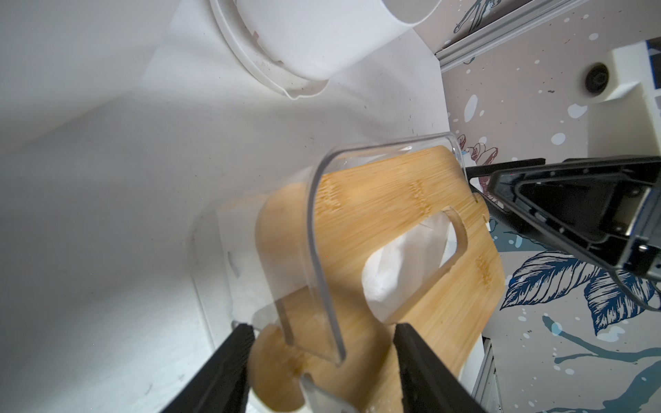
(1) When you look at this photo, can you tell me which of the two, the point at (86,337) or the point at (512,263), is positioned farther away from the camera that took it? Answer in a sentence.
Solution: From the camera's viewpoint, the farther of the point at (86,337) and the point at (512,263) is the point at (512,263).
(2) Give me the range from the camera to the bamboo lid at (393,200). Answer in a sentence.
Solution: The camera sees the bamboo lid at (393,200) at a depth of 121 mm.
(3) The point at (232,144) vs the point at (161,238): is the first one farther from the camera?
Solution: yep
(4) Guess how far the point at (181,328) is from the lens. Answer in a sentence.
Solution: From where the picture was taken, the point at (181,328) is about 124 mm away.
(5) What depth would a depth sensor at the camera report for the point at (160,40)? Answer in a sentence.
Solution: From the look of it, the point at (160,40) is 133 mm from the camera.
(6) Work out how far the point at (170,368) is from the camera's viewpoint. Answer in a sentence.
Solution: The camera depth at the point at (170,368) is 119 mm.
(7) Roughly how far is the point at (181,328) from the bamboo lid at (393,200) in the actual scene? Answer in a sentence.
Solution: The actual distance between the point at (181,328) and the bamboo lid at (393,200) is close to 130 mm.
